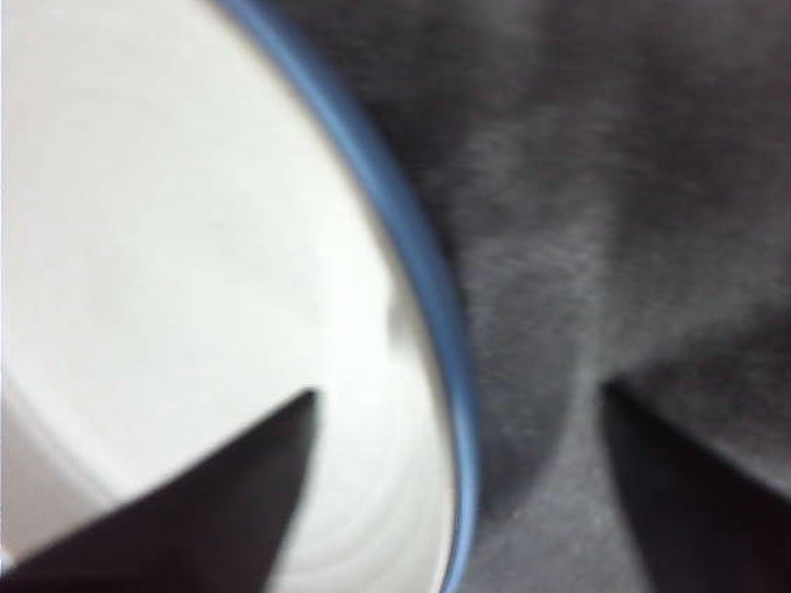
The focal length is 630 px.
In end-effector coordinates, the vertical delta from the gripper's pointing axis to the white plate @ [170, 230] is 0.02 metres up.
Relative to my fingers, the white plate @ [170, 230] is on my left.
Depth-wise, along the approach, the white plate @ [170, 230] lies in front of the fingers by 0.04 metres.
